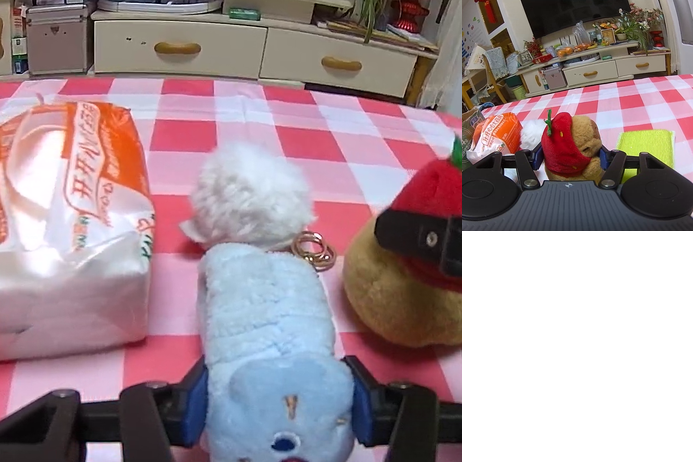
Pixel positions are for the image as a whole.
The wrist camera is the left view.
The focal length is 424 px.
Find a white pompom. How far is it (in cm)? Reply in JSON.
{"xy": [251, 193], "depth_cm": 19.7}
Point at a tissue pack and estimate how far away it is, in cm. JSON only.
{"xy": [49, 227], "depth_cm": 13.1}
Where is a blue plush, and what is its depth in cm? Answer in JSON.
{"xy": [270, 352], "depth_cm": 12.1}
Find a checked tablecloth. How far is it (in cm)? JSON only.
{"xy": [397, 142], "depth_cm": 36.4}
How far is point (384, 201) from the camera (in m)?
0.29
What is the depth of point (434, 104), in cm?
130.9
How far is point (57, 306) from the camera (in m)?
0.14
